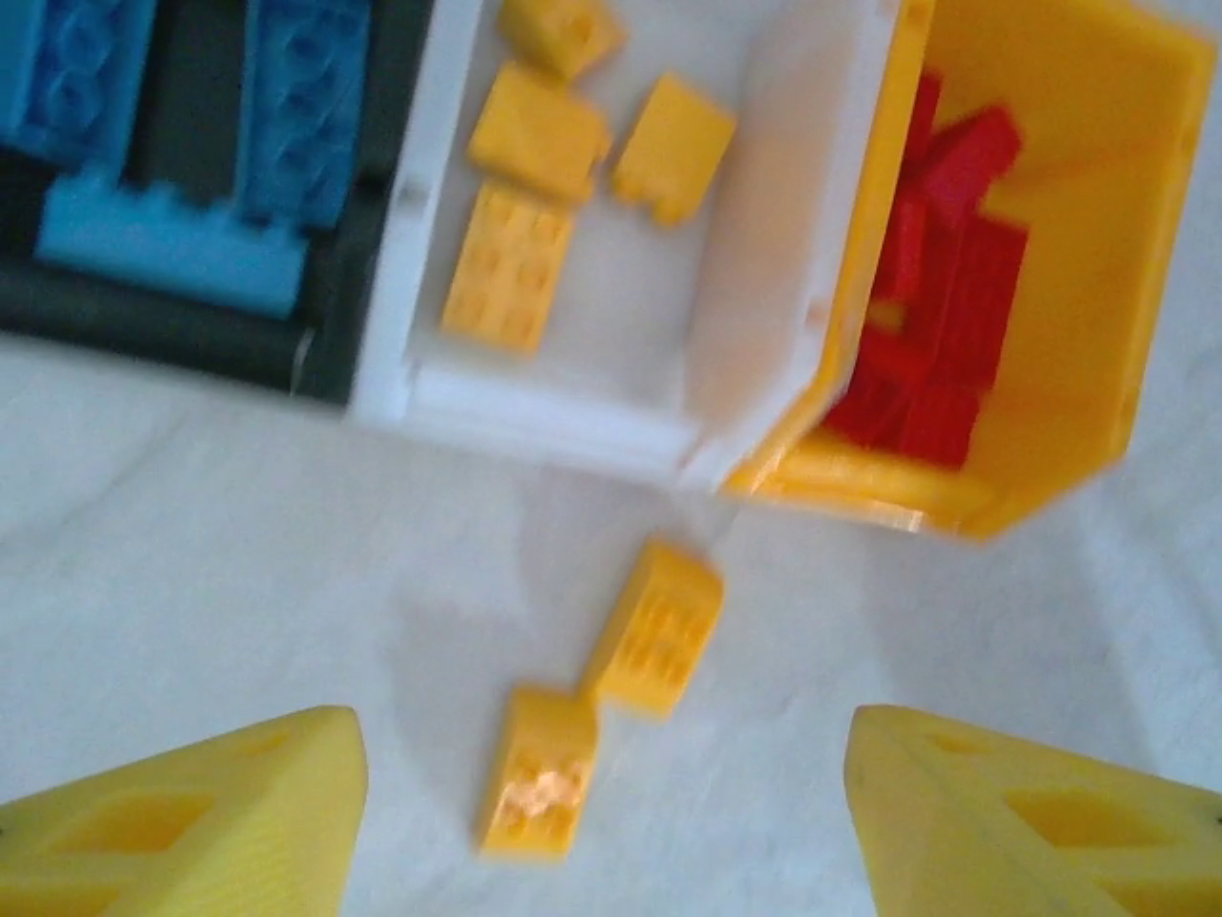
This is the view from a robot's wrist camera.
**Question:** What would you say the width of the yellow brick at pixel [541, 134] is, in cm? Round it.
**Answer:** approximately 4 cm

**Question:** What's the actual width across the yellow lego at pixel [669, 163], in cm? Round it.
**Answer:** approximately 3 cm

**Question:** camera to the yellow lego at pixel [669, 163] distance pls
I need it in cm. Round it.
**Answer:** approximately 26 cm

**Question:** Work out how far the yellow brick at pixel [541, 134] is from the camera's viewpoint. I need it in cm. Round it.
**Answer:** approximately 24 cm

